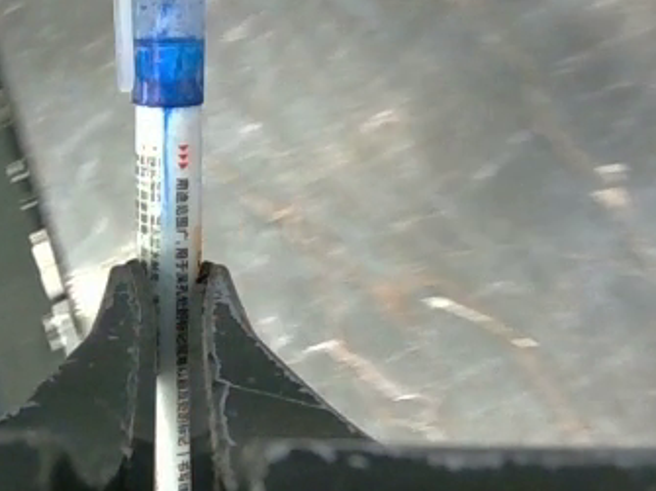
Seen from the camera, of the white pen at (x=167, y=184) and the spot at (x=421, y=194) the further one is the spot at (x=421, y=194).
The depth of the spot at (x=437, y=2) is 27.0 centimetres.
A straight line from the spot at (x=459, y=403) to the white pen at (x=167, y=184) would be 16.8 centimetres long.
